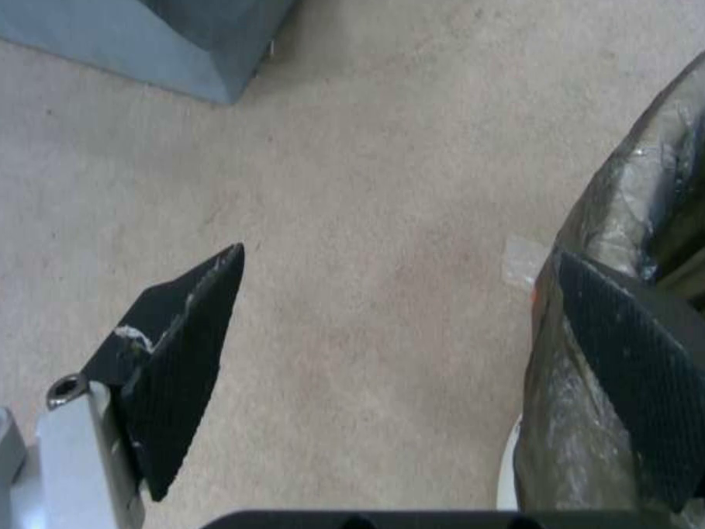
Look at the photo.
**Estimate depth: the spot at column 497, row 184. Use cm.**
Approx. 42.4 cm.

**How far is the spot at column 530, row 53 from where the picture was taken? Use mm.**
Approx. 479 mm.

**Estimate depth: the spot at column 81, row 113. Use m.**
Approx. 0.589 m.

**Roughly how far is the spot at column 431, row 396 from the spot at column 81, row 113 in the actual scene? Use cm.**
Approx. 60.9 cm.

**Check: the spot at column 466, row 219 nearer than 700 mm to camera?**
Yes.

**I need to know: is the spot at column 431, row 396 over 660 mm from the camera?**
No.

